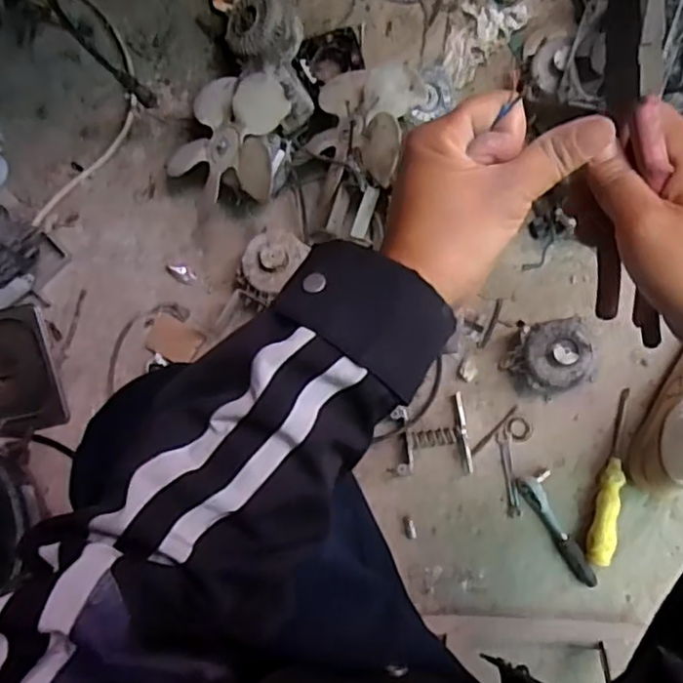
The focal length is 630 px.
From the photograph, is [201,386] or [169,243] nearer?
[201,386]

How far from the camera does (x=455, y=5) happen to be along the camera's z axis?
0.813m

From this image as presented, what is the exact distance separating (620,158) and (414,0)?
61.7 cm

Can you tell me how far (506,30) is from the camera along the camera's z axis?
804 mm

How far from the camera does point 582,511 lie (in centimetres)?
75.0

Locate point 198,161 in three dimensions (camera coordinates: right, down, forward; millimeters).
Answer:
(-172, -216, 760)

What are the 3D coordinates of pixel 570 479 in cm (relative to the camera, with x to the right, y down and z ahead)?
(27.5, 16.6, 76.2)

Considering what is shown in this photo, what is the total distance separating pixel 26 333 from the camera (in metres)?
0.783

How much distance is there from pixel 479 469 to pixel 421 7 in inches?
23.27

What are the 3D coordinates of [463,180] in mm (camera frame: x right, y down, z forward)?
(55, -72, 283)

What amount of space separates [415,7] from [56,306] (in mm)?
603

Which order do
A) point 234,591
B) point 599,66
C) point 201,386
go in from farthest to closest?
point 599,66
point 201,386
point 234,591

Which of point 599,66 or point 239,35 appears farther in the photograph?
point 239,35

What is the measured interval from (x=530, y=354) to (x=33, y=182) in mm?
668

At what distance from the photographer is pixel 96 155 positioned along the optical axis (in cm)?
83.4

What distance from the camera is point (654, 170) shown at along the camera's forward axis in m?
0.302

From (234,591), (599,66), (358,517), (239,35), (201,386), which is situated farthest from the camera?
(239,35)

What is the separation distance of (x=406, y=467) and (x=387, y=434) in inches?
1.90

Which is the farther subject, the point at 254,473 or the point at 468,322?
the point at 468,322

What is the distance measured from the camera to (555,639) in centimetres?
73.1

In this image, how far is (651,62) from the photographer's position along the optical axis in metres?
0.289

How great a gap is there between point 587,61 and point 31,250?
69.6 centimetres

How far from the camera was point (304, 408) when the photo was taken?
0.915 feet
